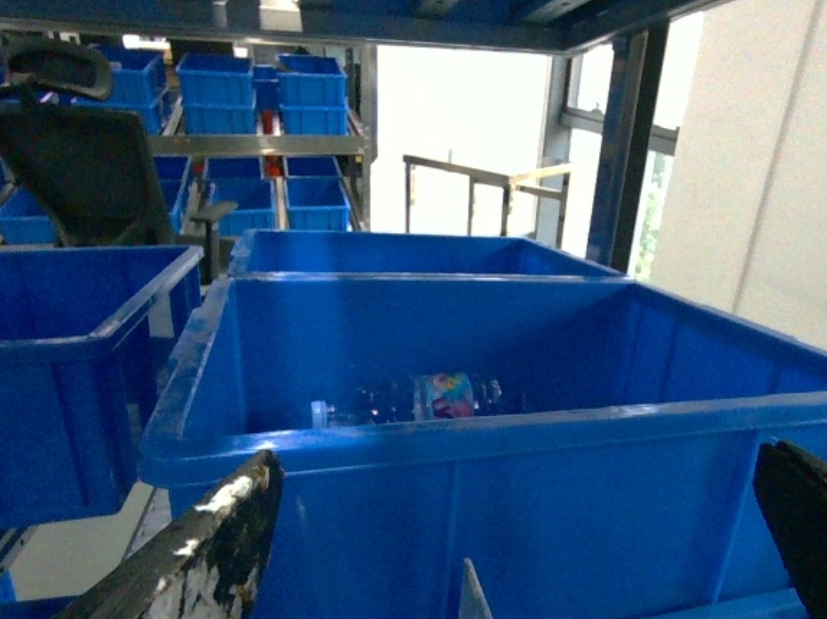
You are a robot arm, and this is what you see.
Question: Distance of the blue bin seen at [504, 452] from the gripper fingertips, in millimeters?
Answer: I estimate 190 mm.

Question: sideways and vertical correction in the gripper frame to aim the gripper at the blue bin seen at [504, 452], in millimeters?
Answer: It's 6 mm right and 127 mm down in the gripper's frame.

